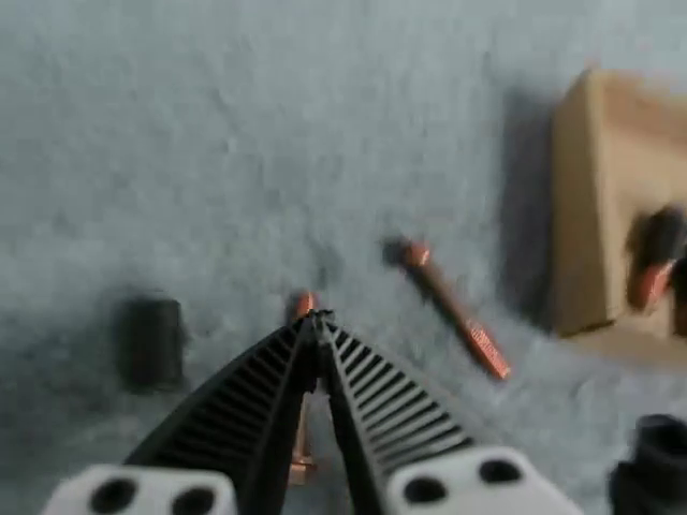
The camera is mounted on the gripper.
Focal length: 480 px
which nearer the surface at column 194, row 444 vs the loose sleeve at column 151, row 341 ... surface at column 194, row 444
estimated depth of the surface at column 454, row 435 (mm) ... 82
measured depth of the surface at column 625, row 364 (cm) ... 23.2
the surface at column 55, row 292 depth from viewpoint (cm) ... 18.9
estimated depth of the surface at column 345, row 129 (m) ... 0.257
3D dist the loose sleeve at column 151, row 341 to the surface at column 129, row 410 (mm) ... 27
